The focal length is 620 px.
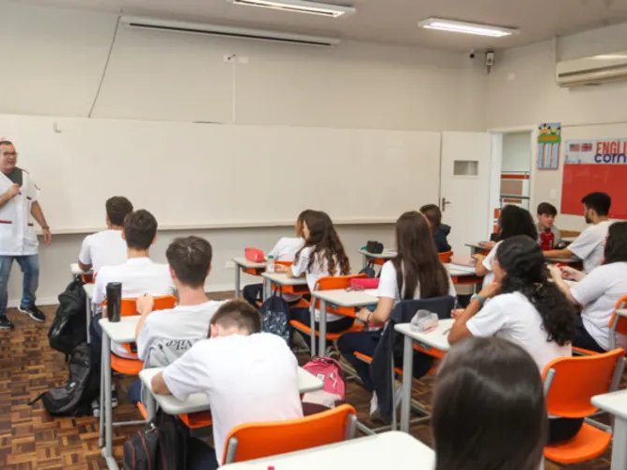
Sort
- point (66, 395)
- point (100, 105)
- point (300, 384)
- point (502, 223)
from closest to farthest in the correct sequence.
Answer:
point (300, 384)
point (66, 395)
point (502, 223)
point (100, 105)

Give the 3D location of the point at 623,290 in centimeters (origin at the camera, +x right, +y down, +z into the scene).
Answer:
(155, 28, 316)

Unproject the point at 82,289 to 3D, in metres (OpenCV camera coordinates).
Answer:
(-1.35, 0.32, 3.55)

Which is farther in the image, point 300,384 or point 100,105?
point 100,105

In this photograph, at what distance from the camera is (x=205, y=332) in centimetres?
235

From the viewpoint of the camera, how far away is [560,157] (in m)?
7.22

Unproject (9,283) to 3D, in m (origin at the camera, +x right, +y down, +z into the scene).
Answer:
(-2.93, 0.47, 5.84)

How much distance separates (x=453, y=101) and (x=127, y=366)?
254 inches

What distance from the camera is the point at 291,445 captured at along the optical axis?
1.58 metres

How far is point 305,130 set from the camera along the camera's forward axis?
705 centimetres

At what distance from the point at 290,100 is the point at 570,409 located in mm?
5550

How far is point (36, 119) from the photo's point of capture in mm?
5690

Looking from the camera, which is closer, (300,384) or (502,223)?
(300,384)

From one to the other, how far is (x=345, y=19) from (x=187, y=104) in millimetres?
1893

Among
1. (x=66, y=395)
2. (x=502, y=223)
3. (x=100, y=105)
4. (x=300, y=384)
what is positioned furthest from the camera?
(x=100, y=105)

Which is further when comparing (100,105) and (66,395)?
(100,105)

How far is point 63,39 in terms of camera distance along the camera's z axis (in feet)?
19.6

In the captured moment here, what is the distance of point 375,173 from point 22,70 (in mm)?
4011

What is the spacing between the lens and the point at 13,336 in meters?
4.76

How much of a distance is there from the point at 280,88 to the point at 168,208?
190 cm

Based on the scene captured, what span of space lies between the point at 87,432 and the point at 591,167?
5876 mm

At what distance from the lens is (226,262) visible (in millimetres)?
6864

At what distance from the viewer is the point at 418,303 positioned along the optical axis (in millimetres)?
2963
